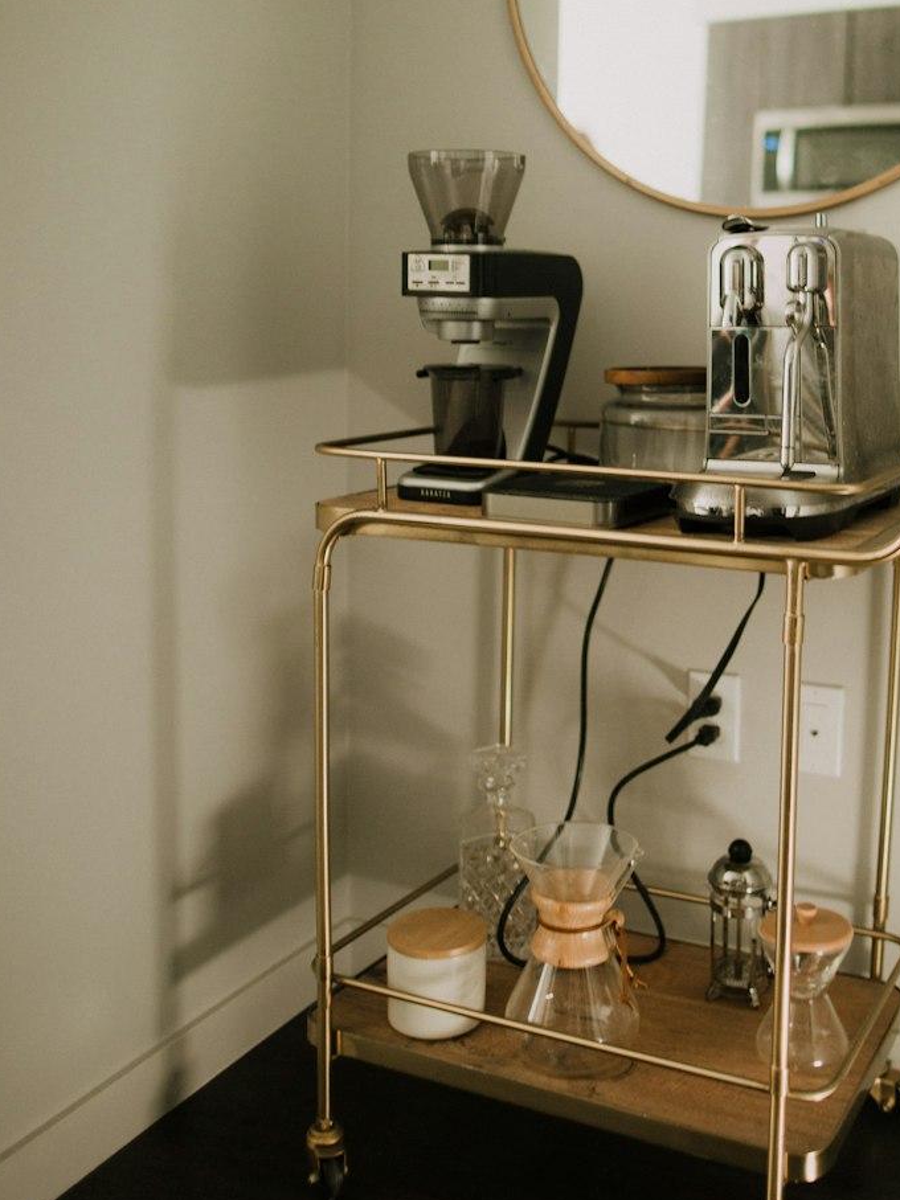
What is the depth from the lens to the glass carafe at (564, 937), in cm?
137.7
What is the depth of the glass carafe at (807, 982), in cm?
136.4
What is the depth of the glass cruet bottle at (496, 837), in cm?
162.5
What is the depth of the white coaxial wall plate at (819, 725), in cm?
164.1
